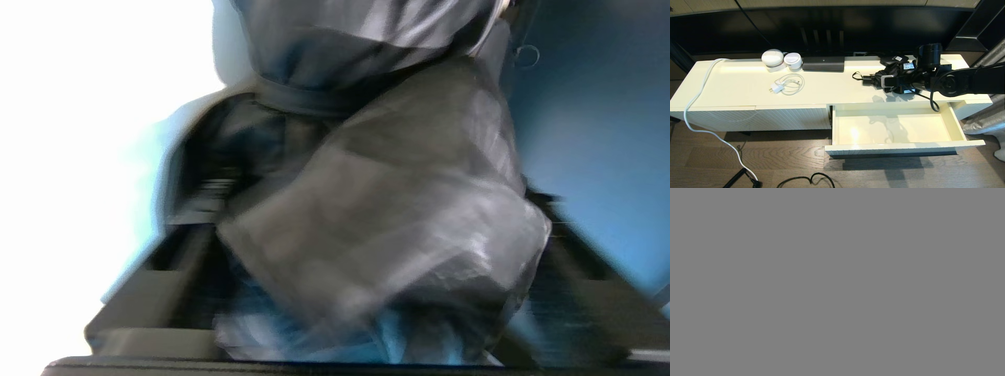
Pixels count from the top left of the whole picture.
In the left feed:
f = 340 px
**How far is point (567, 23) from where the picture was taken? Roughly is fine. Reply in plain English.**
Estimated at 28 cm.

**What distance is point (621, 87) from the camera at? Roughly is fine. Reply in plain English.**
Point (621, 87) sits about 28 cm away.

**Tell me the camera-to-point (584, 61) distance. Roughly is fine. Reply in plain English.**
Roughly 28 cm from the viewpoint.

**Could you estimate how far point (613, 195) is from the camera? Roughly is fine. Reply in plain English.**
Around 31 cm.

